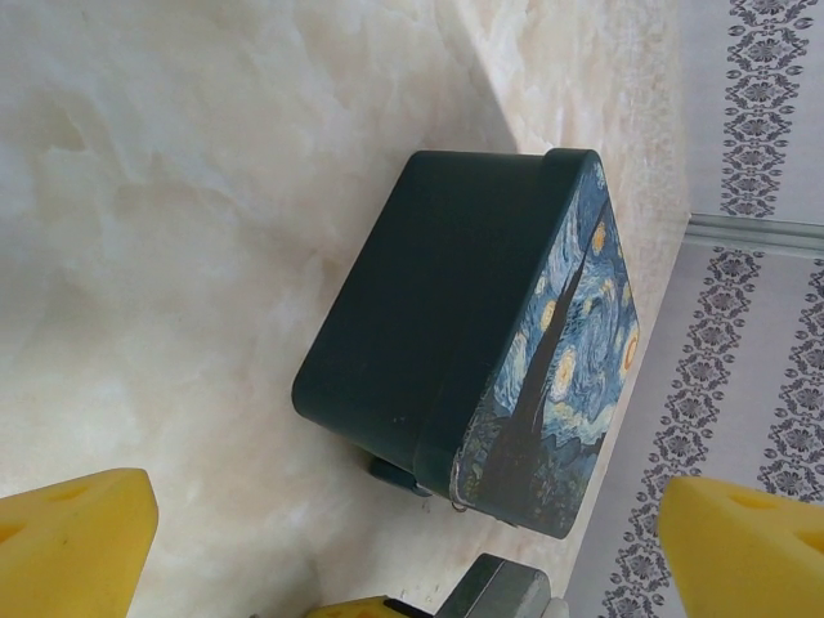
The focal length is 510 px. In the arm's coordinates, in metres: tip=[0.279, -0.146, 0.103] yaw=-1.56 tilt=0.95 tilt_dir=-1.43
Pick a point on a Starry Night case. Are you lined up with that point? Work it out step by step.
Starry Night case: at (443, 335)
Spot straight below the gripper: (151, 370)
Error right in the image ≈ 0.069 m
Error up in the image ≈ 0.001 m
Image right, in the arm's axes = (cos(yaw), sin(yaw)) = (cos(-1.56), sin(-1.56)) = (0.011, -1.000)
Image up, in the arm's axes = (-sin(yaw), cos(yaw)) = (1.000, 0.011)
Move = error right × image right + error up × image up = 0.069 × (0.011, -1.000) + 0.001 × (1.000, 0.011) = (0.002, -0.069) m
Target = tip + move = (0.279, -0.146) + (0.002, -0.069) = (0.281, -0.215) m
Length of the move = √(0.002² + (-0.069)²) = 0.069 m
Lined up (within 0.02 m)? 0.069 ≥ 0.02, so no
